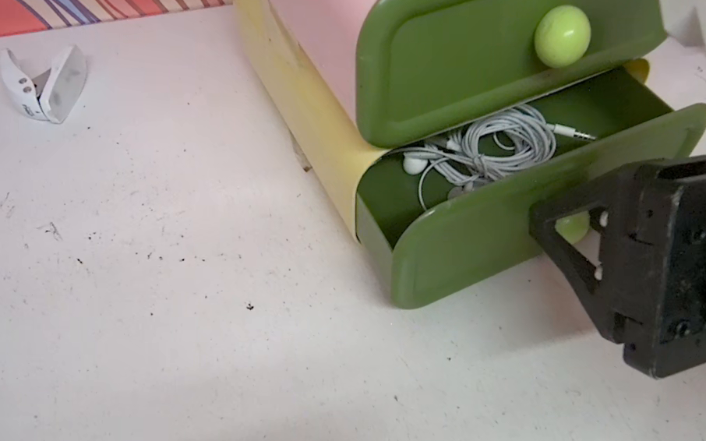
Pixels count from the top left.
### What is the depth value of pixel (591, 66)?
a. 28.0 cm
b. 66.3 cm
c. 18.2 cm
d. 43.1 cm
a

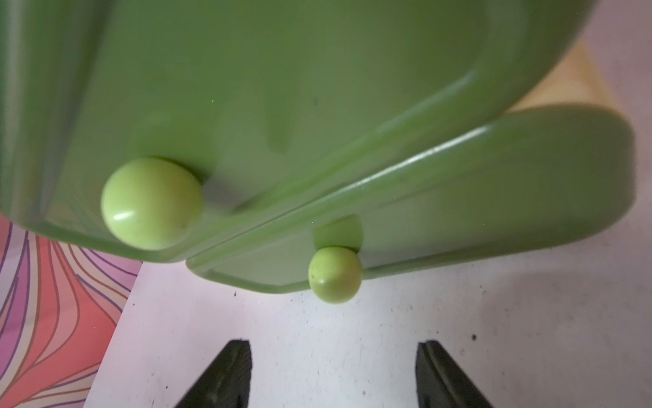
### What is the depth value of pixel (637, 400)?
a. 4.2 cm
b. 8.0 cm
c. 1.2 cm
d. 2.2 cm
b

